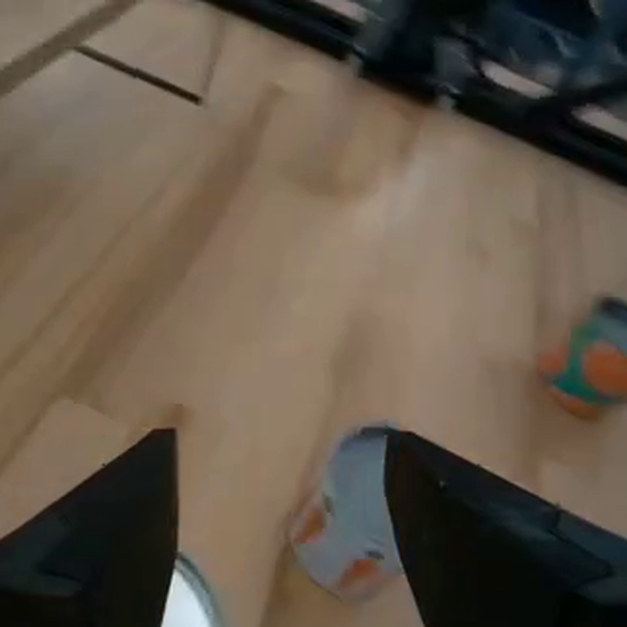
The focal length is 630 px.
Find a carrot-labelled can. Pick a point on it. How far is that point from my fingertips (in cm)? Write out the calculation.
Where the fingertips would meet: at (292, 466), depth ≈ 11.0 cm
Carrot-labelled can: at (346, 515), depth ≈ 27.8 cm
Forward = object depth − fingertip depth = 27.8 − 11.0 = 16.8 cm
Right of the fingertips ≈ 4.0 cm
Down from the fingertips ≈ 5.1 cm
Straight-line distance = √(forward² + right² + down²) = √(16.8² + 4.0² + 5.1²) = 18.0 cm
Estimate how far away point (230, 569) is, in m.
0.29
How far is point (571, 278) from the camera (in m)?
0.54
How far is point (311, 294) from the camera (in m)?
0.43
